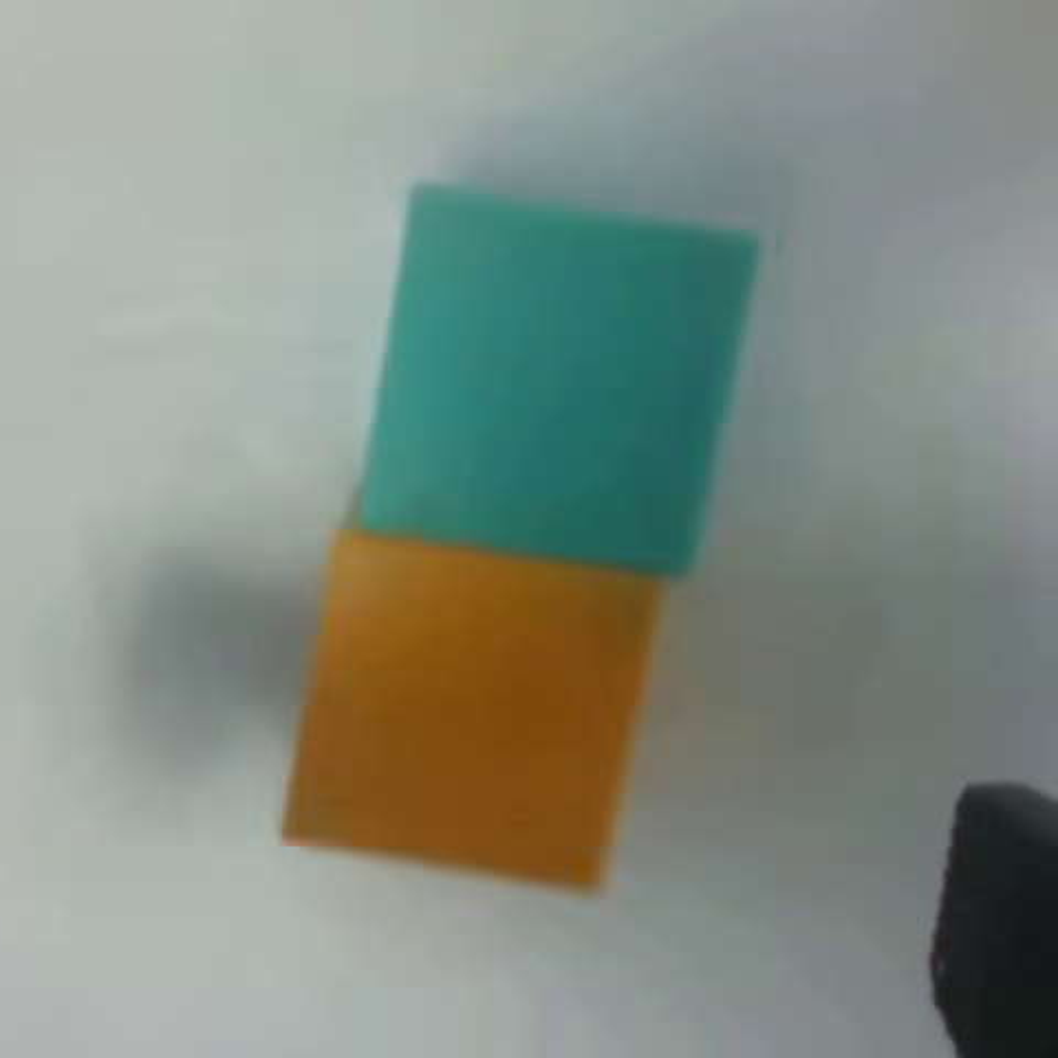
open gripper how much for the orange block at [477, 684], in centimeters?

3.7

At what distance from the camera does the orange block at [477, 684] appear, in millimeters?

153

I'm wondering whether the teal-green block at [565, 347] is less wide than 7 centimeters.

yes

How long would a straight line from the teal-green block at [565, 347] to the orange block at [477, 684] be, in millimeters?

39

